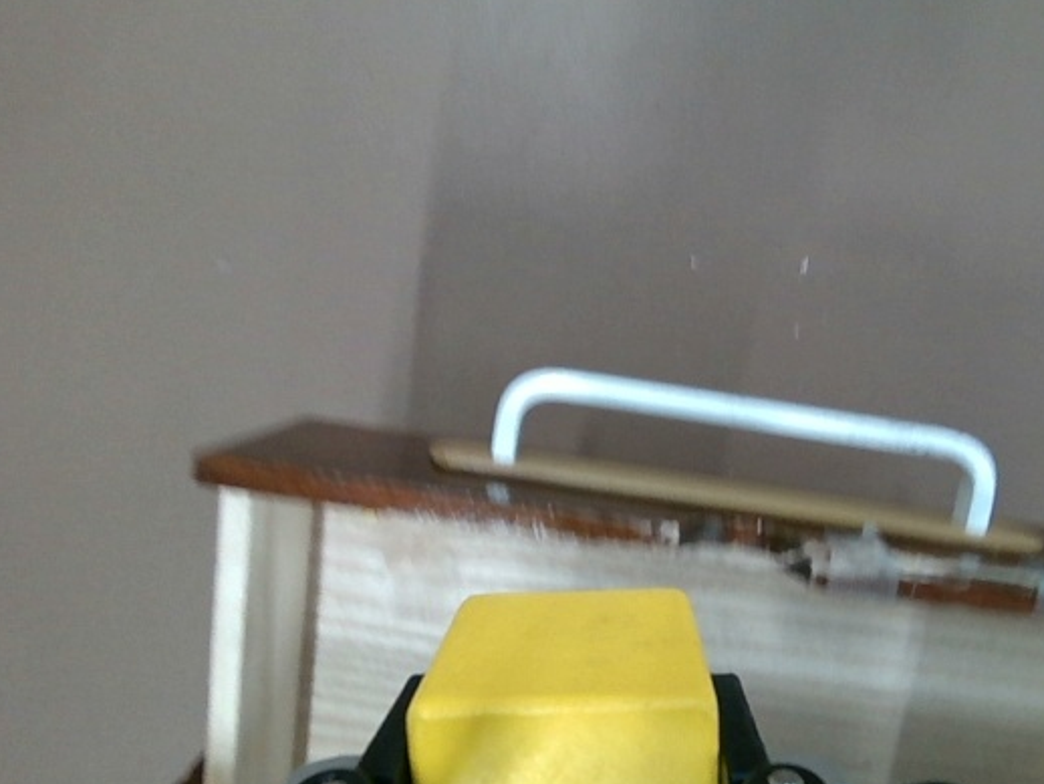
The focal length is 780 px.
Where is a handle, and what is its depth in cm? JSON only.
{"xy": [551, 383], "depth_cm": 25.1}
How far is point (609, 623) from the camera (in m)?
0.148
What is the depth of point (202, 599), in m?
0.427
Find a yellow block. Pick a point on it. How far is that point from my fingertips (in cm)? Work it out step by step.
Where the fingertips would meet: pixel (574, 710), depth ≈ 16.4 cm
Yellow block: pixel (565, 720), depth ≈ 12.1 cm
Forward = object depth - fingertip depth = 12.1 - 16.4 = -4.3 cm
Right of the fingertips ≈ 0.1 cm
Down from the fingertips ≈ -1.4 cm
Straight-line distance = √(forward² + right² + down²) = √((-4.3)² + 0.1² + (-1.4)²) = 4.5 cm
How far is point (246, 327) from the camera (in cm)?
39.5
